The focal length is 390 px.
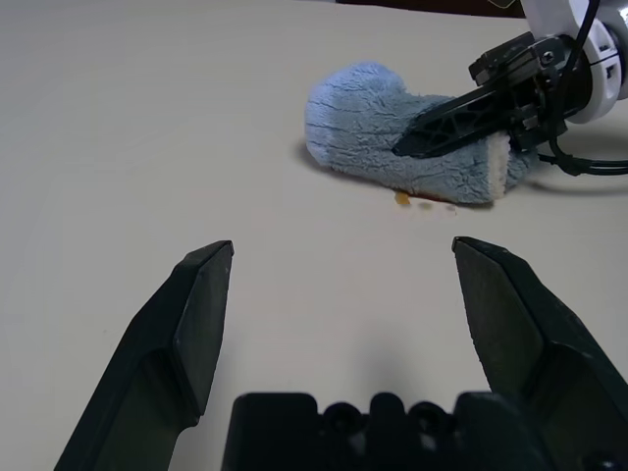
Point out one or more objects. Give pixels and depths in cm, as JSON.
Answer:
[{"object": "rag", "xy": [392, 136], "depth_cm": 26.5}]

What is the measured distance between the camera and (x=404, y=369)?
0.172 m

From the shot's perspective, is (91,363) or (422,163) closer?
(91,363)

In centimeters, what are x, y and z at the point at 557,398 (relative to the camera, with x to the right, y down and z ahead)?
(4.7, 3.2, 7.5)

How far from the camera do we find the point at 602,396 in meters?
0.064

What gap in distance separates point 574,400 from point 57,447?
0.547ft

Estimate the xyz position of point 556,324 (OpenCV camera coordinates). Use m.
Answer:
(0.048, 0.017, 0.077)

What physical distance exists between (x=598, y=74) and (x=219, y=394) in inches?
11.13

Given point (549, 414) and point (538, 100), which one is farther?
point (538, 100)

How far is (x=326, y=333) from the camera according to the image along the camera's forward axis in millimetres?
185

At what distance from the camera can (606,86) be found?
0.240 metres

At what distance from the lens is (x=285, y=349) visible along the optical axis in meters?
0.177

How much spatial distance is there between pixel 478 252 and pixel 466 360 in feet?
0.295

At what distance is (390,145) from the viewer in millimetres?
267

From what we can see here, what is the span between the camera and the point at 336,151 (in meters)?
0.283

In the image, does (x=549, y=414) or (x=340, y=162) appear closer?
(x=549, y=414)

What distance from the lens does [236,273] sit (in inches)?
8.33

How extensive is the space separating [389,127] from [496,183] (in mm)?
80
